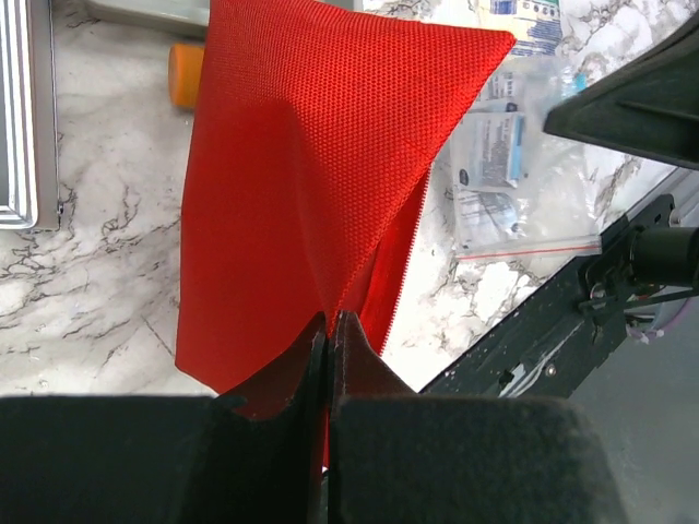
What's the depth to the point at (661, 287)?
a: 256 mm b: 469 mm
b

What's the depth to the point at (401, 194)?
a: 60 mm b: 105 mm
b

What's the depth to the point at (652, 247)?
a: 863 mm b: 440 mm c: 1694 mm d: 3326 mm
b

